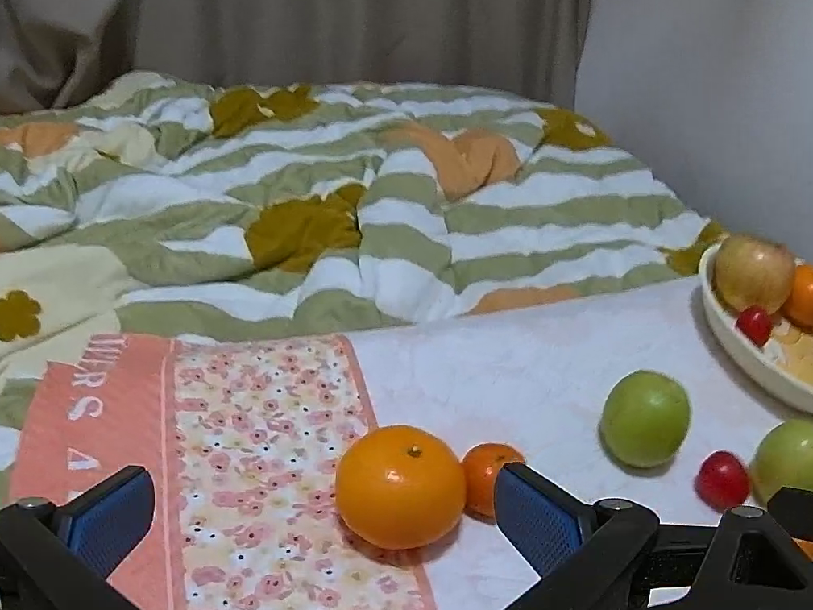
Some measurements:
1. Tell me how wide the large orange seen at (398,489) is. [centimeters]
5.9 centimeters
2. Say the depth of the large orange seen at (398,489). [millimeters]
Approximately 248 millimeters.
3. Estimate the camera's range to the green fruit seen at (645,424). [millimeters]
Somewhere near 285 millimeters.
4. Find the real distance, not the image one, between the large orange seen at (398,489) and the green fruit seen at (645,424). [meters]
About 0.145 meters.
